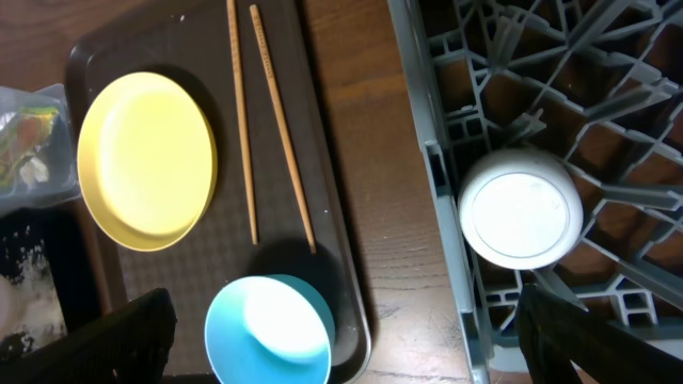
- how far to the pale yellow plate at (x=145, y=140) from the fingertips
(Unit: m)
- 0.358 m.
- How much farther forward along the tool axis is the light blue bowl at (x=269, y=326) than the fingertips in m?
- 0.180 m.
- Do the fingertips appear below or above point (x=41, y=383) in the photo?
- Above.
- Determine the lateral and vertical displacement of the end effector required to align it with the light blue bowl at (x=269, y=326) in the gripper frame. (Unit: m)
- 0.069 m left, 0.191 m down.
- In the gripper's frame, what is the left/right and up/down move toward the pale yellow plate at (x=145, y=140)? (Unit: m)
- 0.210 m left, 0.034 m down.
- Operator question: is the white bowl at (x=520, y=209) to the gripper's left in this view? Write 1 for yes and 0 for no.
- 0
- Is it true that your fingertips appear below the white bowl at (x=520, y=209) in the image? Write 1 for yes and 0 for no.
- 1.
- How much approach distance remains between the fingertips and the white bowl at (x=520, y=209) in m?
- 0.081 m.
